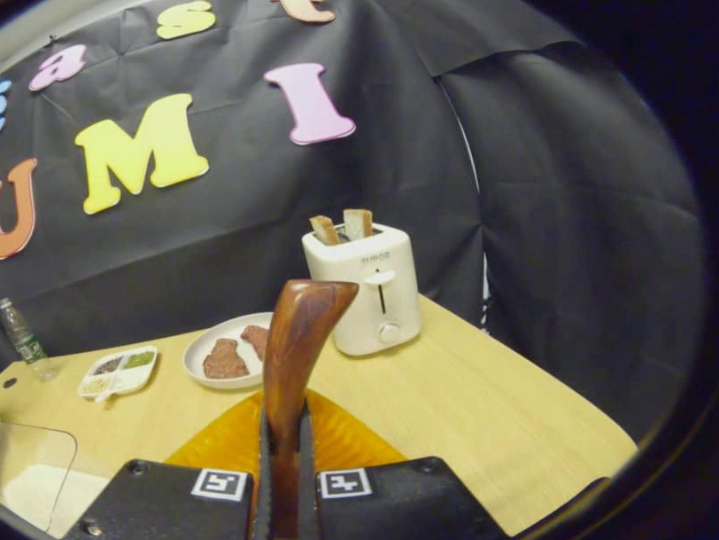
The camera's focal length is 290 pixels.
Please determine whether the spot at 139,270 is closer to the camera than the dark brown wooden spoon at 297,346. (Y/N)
N
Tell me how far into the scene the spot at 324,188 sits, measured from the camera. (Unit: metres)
The camera is 0.658 m from the spot at 324,188.
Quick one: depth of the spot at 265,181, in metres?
0.599 m or so.
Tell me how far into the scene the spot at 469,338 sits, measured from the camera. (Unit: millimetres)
Close to 371 mm.
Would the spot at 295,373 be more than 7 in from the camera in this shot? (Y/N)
N
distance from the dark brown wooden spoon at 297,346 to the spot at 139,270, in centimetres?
Looks like 65.4 cm.
